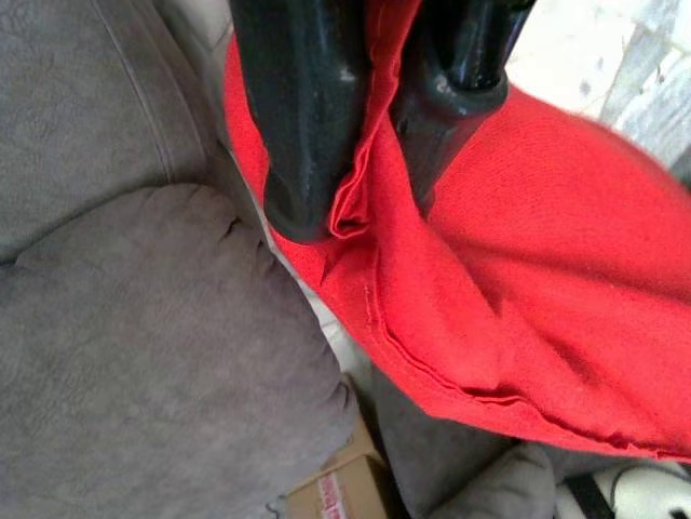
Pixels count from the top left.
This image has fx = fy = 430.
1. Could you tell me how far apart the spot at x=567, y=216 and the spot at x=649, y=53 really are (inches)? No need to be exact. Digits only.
40
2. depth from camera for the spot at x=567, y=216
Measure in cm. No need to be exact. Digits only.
12
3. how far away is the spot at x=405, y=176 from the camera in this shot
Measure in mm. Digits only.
63
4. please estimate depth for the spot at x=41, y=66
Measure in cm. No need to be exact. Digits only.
25
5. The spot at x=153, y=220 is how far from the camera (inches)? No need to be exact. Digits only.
11
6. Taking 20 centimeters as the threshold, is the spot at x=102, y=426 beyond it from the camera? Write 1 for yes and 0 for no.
1
